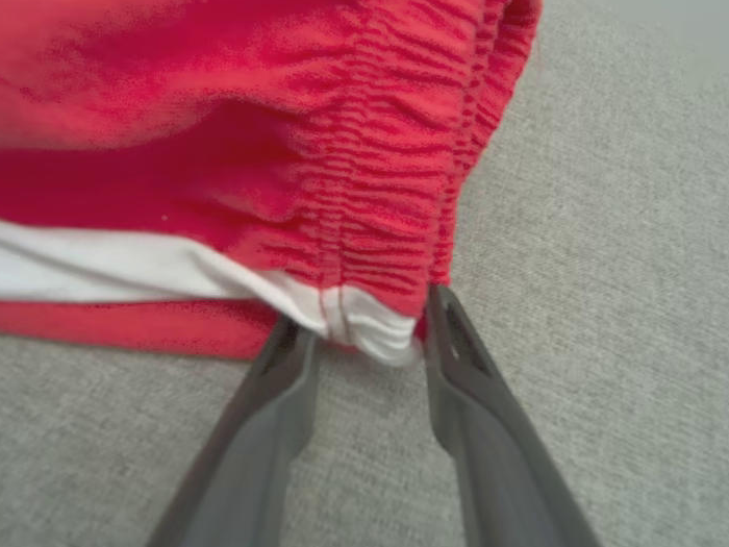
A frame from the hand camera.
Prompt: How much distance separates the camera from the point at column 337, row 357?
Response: 112 mm

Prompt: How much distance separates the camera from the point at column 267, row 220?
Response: 86 mm

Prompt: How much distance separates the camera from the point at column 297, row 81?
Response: 75 mm

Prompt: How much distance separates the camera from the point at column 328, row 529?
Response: 97 mm

